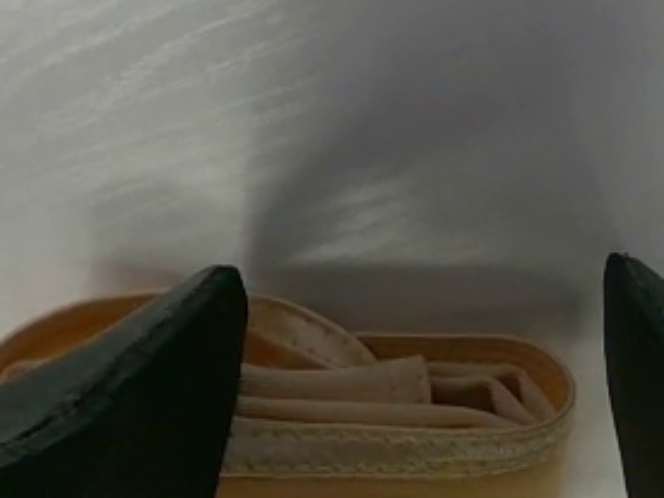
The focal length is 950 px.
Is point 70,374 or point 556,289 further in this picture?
point 556,289

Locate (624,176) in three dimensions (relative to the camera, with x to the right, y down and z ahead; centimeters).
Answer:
(4.4, -1.1, 13.8)

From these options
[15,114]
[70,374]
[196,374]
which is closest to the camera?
[70,374]

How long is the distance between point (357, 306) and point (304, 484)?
0.031m

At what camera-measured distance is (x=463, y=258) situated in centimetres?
15.1

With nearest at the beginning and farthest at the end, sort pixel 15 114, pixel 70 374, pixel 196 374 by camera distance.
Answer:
pixel 70 374, pixel 196 374, pixel 15 114

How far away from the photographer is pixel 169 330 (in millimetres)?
118

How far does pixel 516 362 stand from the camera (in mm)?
154

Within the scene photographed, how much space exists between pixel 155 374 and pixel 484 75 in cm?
6.0

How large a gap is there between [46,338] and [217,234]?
32 millimetres

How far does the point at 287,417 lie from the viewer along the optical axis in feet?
0.465

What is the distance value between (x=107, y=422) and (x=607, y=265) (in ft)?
0.270

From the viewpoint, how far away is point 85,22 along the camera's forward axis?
13.9 centimetres

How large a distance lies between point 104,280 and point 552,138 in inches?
3.08

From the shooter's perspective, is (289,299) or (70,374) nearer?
(70,374)

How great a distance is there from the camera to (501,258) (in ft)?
0.491

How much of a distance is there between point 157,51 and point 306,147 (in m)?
0.026

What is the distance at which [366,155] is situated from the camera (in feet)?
0.470

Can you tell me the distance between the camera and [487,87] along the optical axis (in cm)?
13.4

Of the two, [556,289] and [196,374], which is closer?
[196,374]

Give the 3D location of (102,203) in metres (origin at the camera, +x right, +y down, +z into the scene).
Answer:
(-0.036, -0.008, 0.157)

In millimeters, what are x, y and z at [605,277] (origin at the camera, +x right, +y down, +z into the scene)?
(43, 5, 148)

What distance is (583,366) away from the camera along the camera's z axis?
160mm
